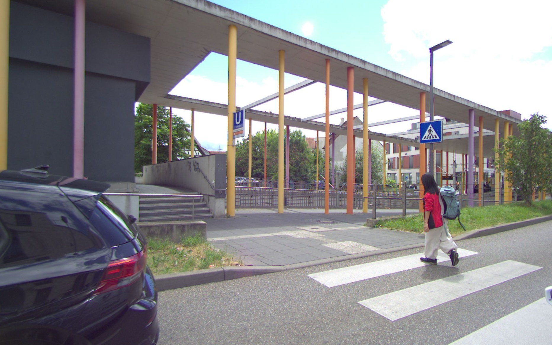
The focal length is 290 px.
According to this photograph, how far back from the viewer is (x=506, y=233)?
7.68 m

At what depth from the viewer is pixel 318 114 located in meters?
23.3

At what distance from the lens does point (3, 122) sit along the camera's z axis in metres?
6.71

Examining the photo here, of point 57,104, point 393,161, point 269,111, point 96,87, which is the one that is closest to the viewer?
point 57,104

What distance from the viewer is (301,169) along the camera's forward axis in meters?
35.0

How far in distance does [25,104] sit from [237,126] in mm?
5613

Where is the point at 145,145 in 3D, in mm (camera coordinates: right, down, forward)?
(-14359, -2877, 32034)

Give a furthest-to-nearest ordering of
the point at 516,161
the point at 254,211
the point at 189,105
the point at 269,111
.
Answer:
the point at 269,111
the point at 189,105
the point at 516,161
the point at 254,211

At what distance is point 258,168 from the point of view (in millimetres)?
42583

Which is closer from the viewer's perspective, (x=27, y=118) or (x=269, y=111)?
(x=27, y=118)

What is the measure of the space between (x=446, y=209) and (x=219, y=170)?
6.46m

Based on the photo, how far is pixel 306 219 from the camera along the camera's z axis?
956 centimetres

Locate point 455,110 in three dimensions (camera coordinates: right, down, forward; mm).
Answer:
(12619, -4216, 20512)

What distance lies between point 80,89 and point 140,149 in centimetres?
2169

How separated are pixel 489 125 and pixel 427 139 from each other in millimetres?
22206

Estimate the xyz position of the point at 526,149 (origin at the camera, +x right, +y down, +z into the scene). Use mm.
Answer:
(11889, -1041, 13764)

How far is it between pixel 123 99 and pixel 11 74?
102 inches

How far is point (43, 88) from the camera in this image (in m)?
7.91

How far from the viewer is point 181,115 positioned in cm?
3097

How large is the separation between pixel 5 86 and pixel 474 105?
929 inches

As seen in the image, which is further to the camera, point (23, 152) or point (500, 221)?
point (500, 221)

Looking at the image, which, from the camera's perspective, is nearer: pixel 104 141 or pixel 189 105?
pixel 104 141

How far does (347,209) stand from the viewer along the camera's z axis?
42.6ft
